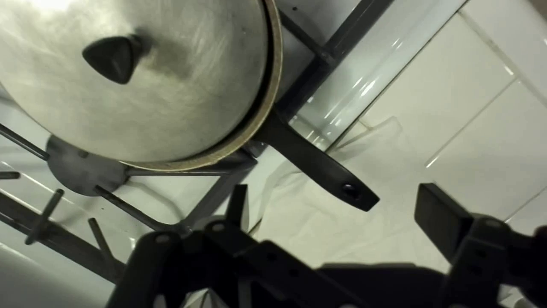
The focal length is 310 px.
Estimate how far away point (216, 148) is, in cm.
21.5
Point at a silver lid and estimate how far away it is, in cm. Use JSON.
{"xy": [184, 98], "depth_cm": 18.5}
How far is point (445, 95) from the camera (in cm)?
27.6
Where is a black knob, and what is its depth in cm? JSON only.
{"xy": [113, 57], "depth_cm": 14.2}
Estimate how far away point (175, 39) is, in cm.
16.8
